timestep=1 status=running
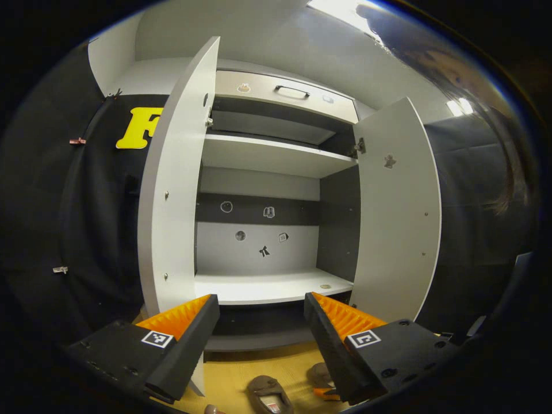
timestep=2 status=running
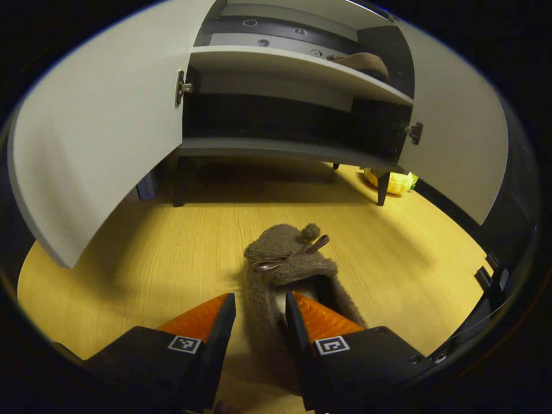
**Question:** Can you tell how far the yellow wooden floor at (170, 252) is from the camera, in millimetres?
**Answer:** I'd estimate 204 mm.

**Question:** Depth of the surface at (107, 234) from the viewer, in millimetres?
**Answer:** Estimated at 196 mm.

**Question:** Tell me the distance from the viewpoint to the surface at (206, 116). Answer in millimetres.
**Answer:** I'd say 432 mm.

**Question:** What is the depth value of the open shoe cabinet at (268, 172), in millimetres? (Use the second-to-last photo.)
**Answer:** Its depth is about 734 mm.

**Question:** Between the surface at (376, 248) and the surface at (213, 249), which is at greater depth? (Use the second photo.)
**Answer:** The surface at (376, 248), I'd say.

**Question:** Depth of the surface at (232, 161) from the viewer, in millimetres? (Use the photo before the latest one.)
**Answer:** Roughly 616 mm from the viewpoint.

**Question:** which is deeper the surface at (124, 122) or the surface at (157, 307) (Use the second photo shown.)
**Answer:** the surface at (157, 307)

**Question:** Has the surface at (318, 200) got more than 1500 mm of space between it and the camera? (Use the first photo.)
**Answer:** No.

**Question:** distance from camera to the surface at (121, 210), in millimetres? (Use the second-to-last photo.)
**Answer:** Roughly 658 mm.

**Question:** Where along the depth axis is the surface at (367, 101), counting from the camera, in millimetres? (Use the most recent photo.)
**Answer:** About 416 mm from the camera.

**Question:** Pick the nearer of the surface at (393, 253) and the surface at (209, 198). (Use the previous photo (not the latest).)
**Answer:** It's the surface at (393, 253).

